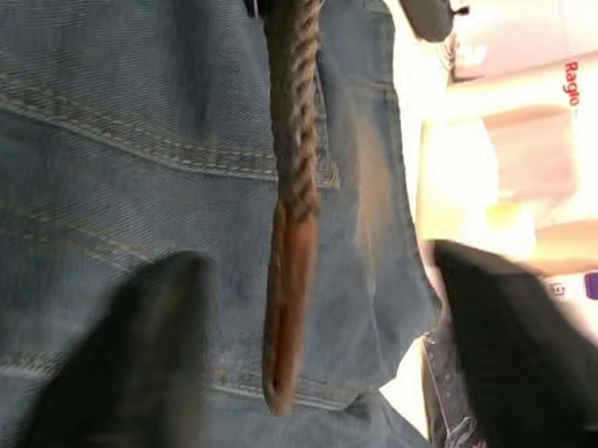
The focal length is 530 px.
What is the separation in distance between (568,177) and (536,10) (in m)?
0.258

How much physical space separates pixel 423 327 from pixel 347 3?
226 mm

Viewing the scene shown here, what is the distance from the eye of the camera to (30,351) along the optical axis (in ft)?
0.385

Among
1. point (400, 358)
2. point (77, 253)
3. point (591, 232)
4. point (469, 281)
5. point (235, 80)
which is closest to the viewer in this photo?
point (469, 281)

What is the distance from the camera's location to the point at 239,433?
18.9 cm

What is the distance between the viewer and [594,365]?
0.065 metres

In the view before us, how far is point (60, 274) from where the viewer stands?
12.8 centimetres

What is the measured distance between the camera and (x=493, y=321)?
0.251 feet

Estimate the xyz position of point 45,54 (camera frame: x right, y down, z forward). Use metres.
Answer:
(-0.064, -0.043, 0.131)

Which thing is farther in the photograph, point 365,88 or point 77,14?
point 365,88

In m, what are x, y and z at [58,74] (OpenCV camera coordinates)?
(-0.062, -0.038, 0.134)

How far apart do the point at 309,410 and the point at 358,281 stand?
7.0 cm

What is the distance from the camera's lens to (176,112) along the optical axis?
6.62 inches

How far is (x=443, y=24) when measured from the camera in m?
0.505

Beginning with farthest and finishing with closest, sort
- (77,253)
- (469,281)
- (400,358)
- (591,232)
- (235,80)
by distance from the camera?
1. (591,232)
2. (400,358)
3. (235,80)
4. (77,253)
5. (469,281)

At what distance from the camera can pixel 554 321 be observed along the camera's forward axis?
71 millimetres

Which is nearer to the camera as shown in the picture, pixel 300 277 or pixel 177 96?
pixel 300 277

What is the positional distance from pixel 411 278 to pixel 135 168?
248 mm

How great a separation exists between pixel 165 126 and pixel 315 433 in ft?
0.477

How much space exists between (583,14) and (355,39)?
17.18 inches

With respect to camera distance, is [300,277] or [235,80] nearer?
[300,277]

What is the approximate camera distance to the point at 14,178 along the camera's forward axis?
4.91 inches

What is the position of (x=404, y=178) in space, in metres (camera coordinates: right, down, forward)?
(0.071, -0.031, 0.363)
